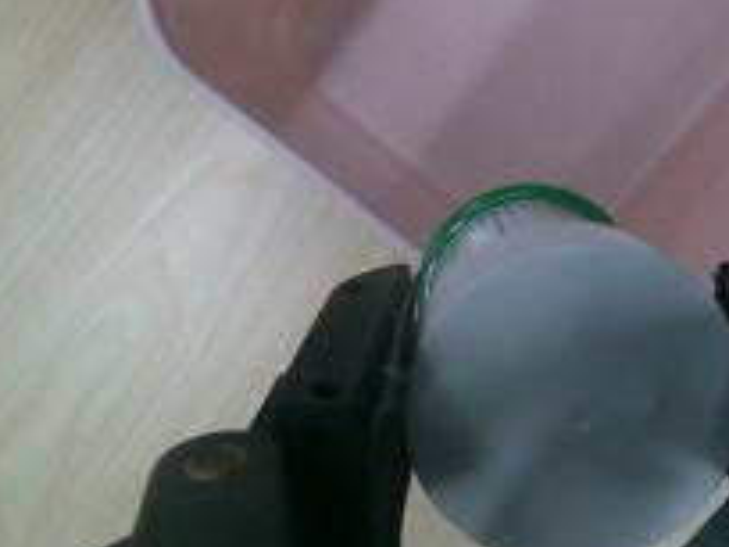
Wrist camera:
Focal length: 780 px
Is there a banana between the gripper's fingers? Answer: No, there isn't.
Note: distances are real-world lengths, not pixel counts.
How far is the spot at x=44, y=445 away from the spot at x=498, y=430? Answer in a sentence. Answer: From the spot at x=44, y=445 to the spot at x=498, y=430 it is 0.297 metres.
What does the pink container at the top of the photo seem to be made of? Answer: Plastic
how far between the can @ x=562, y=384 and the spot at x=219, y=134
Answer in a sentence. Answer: Measured point to point, the can @ x=562, y=384 and the spot at x=219, y=134 are 0.245 metres apart.
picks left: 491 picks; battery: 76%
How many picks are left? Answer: There are 491 picks left.
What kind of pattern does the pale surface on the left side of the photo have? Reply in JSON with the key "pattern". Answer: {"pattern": "wood grain"}
